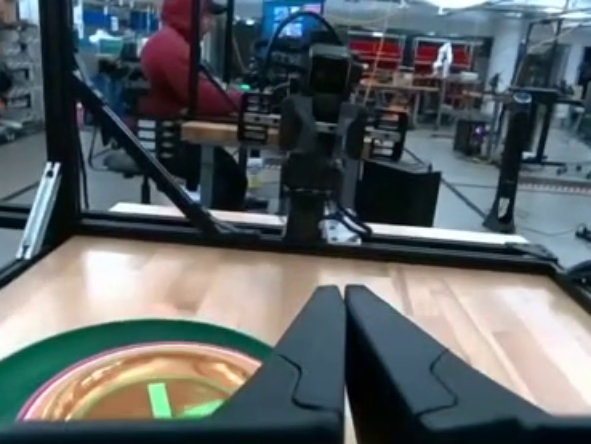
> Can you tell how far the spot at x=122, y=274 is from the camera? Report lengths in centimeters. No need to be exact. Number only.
63
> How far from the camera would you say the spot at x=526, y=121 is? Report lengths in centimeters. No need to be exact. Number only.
363
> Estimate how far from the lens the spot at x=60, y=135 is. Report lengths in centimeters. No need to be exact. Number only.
75
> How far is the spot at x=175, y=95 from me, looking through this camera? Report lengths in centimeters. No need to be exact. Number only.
207
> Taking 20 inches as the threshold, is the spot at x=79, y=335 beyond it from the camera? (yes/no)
No.
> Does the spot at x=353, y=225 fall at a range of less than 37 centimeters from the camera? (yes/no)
No.
